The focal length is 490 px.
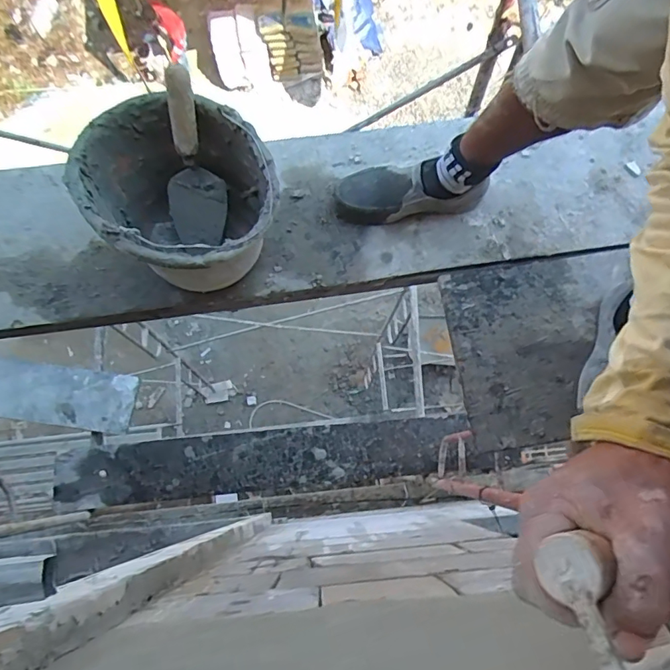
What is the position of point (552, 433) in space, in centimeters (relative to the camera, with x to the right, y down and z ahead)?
(34.9, 15.8, 77.4)

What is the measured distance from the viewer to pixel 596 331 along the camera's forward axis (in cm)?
81.2

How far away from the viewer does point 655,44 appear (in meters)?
0.43

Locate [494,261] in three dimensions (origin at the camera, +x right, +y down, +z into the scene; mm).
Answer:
(280, -129, 855)

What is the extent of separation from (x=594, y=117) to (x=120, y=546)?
2.69 meters

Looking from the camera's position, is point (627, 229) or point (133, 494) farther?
point (133, 494)

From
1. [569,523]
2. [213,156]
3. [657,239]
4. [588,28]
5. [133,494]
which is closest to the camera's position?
[569,523]

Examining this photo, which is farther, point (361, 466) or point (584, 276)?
point (361, 466)

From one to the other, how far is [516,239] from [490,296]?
4.69 inches

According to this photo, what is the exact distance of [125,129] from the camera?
738 millimetres

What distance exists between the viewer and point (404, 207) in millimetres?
828

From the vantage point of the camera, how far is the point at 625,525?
234 millimetres

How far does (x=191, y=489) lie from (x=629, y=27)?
239.6 centimetres

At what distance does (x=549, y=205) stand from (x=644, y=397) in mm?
692

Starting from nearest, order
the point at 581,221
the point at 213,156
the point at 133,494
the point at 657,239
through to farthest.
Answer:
1. the point at 657,239
2. the point at 213,156
3. the point at 581,221
4. the point at 133,494

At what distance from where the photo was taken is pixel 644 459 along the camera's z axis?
0.856ft

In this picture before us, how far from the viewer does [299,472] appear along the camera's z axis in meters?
2.45

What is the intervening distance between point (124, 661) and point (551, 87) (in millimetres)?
794

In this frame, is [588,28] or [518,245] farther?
[518,245]

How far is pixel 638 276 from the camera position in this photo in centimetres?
32.2

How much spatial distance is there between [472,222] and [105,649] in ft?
2.71

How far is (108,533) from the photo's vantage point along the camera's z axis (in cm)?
254.4

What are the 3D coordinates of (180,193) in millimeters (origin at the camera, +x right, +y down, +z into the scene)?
(-247, -227, 799)
